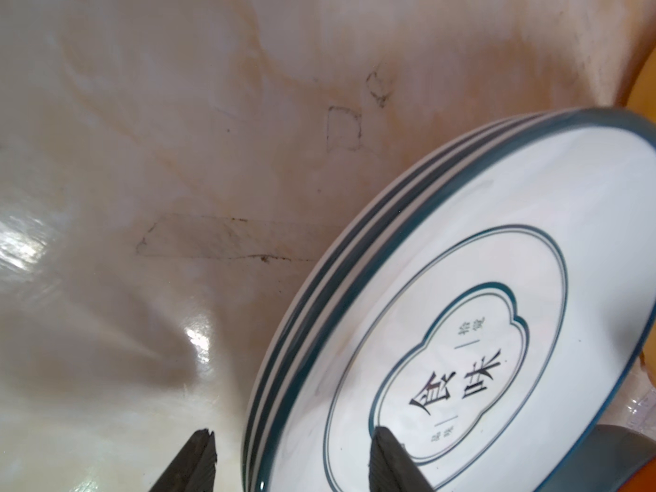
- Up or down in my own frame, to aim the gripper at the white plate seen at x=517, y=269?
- up
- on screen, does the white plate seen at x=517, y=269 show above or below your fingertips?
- above
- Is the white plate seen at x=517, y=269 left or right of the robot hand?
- right
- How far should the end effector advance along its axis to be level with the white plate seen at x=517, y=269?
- 1.9 inches
